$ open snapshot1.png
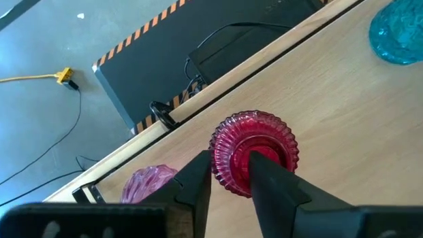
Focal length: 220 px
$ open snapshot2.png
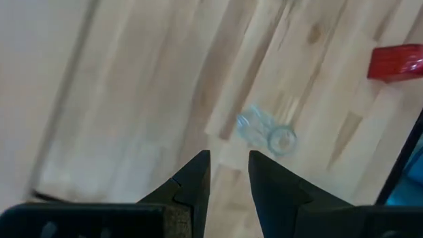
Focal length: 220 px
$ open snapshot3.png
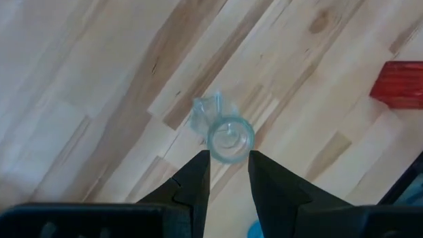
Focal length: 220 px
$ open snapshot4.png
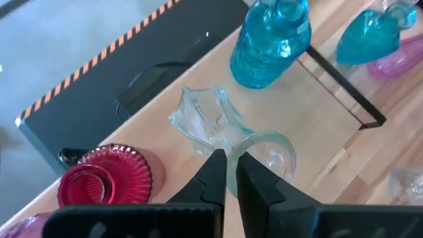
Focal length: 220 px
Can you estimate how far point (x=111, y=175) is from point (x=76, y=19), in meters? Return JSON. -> {"answer_m": 1.531}
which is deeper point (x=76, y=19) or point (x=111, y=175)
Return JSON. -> {"answer": "point (x=76, y=19)"}
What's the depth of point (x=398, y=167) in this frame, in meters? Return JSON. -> {"answer_m": 0.420}
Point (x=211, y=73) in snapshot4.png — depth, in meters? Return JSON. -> {"answer_m": 0.271}
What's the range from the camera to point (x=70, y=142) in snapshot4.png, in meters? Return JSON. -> {"answer_m": 1.162}
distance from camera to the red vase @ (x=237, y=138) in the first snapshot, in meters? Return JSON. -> {"answer_m": 0.109}
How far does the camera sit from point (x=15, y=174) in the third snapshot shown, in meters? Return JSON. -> {"answer_m": 0.274}
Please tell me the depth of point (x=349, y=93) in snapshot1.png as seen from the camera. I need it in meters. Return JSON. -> {"answer_m": 0.220}
